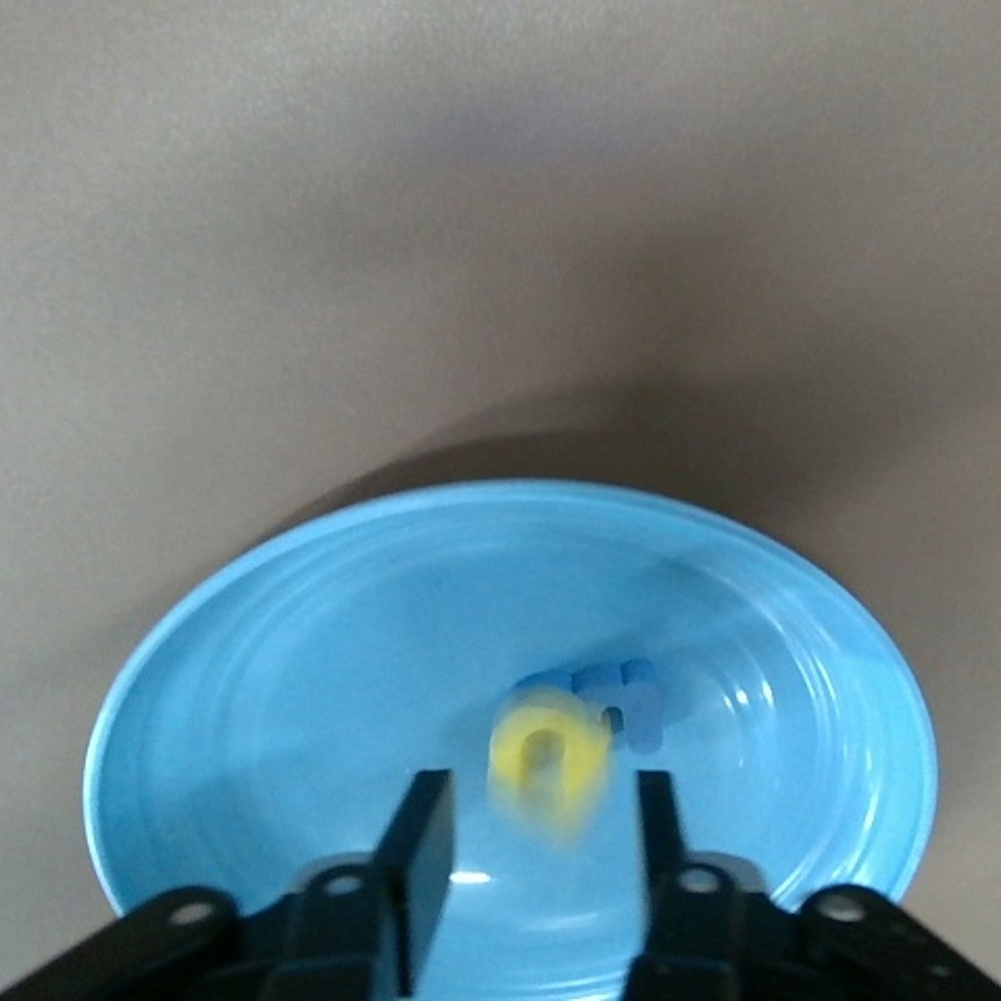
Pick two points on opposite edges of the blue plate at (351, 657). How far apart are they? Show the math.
True size ~ 18.4 cm
Edge pixels: (92, 741), (933, 741)
Apparent size = 933 - 92 = 841 px
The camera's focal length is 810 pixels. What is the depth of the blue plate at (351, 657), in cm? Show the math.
Depth = focal length * true size / apparent size = 810 * 18.4 / 841 = 17.7 cm
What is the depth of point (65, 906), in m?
0.23
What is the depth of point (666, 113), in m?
0.15
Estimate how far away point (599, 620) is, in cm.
18.9
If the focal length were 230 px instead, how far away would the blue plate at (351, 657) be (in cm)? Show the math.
Depth = focal length * true size / apparent size = 230 * 18.4 / 841 = 5.0 cm
